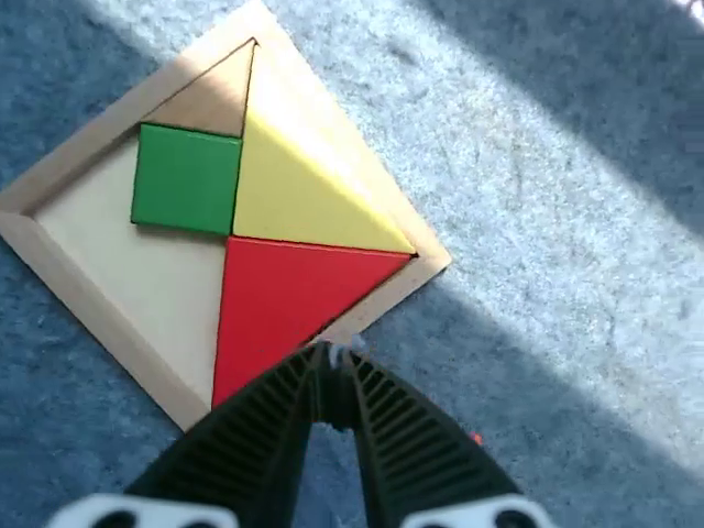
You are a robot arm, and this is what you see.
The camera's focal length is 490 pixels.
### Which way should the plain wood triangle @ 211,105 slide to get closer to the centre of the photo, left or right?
right

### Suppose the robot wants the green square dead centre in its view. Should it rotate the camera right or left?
left

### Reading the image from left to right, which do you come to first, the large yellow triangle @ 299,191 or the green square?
the green square

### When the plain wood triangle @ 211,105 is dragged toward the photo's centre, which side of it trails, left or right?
left

